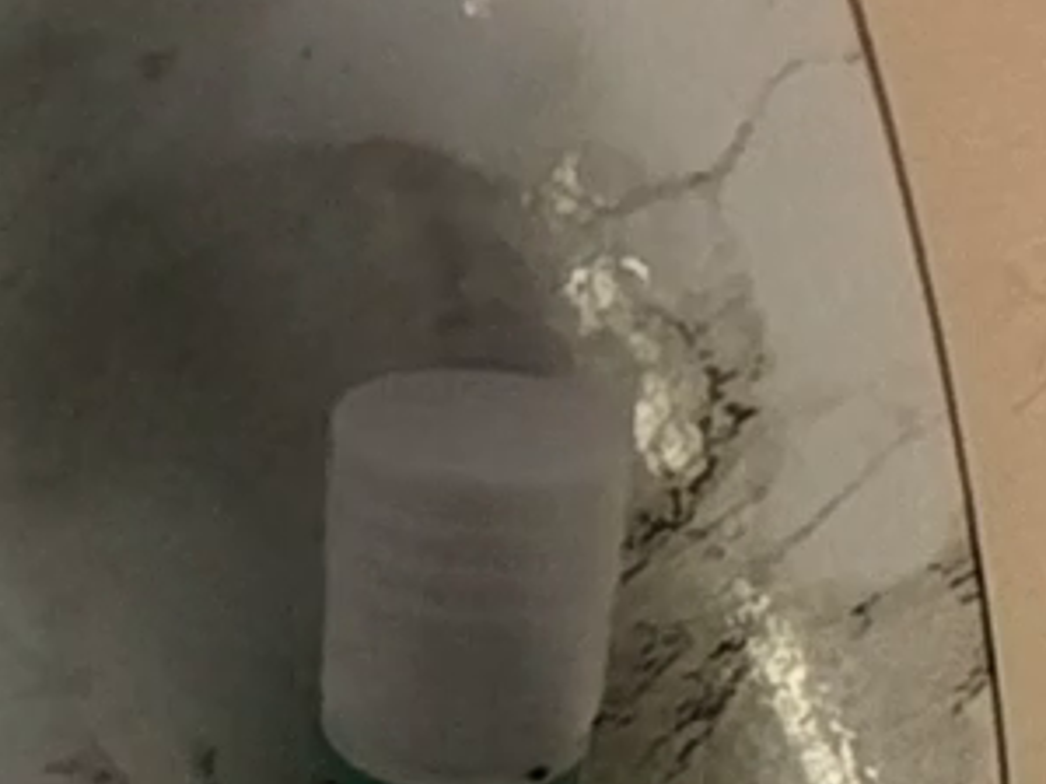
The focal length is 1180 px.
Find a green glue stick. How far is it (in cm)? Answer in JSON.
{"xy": [474, 481], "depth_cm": 7.9}
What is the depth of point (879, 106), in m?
0.080
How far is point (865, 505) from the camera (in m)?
0.090
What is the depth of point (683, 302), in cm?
8.4
